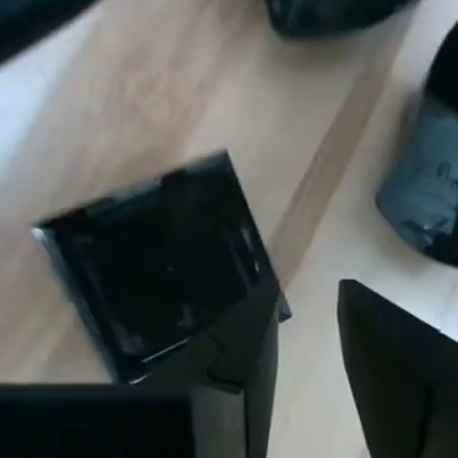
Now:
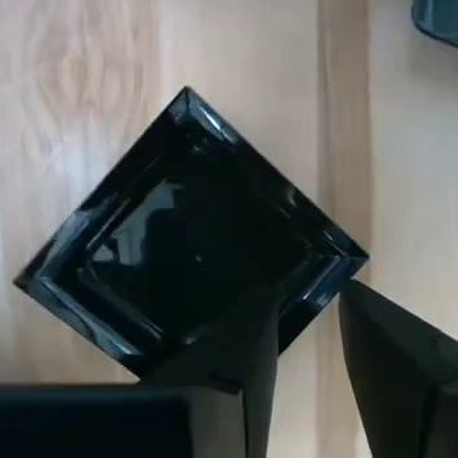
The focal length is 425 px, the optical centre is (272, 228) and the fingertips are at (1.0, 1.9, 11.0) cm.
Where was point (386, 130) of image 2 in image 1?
[319, 250]
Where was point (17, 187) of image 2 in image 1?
[39, 142]
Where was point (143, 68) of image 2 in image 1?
[189, 114]
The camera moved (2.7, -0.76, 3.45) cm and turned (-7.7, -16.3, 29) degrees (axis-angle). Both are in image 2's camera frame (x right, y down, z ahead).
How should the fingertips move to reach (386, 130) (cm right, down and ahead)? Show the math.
Match in image 1: (319, 250)
Lens distortion: small
With the camera's turn undone = (319, 250) rotated by (7.7, 16.3, -29) degrees = (435, 135)
Shift in x = 435 - 386 = 49 px
Pixels from centre = 435 - 272 = 163 px
Depth = (focal length · move right - pixels from centre · move ahead) / shift = (425 · 2.7 - 163 · 3.45) / 49 = (1147.5 - 562.35) / 49 = 585.15 / 49 = 11.9 cm
Right of the camera = (x - centre x) · depth / focal length = (386 - 272) · 11.9 / 425 = 3.2 cm
Down from the camera = (y - centre y) · depth / focal length = (130 - 228) · 11.9 / 425 = -2.7 cm
From the fingertips = (right, down, depth) - fingertips = (3.2, -2.7, 11.9) - (1.0, 1.9, 11.0) = (2.2, -4.6, 0.9) cm
If I closed now, would that point be between the fingertips? no
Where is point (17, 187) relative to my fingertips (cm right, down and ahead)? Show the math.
Match in image 1: (39, 142)
Lens distortion: small
With the camera's turn undone = (39, 142) rotated by (7.7, 16.3, -29) degrees = (148, 182)
Shift in x = 148 - 17 = 131 px
Pixels from centre = 148 - 272 = -124 px
Depth = (focal length · move right - pixels from centre · move ahead) / shift = (425 · 2.7 - (-124) · 3.45) / 131 = (1147.5 - (-427.8)) / 131 = 1575.3 / 131 = 12.0 cm
Right of the camera = (x - centre x) · depth / focal length = (17 - 272) · 12.0 / 425 = -7.2 cm
Down from the camera = (y - centre y) · depth / focal length = (187 - 228) · 12.0 / 425 = -1.2 cm
From the fingertips = (right, down, depth) - fingertips = (-7.2, -1.2, 12.0) - (1.0, 1.9, 11.0) = (-8.2, -3.1, 1.0) cm
If I closed now, would that point be between the fingertips? no
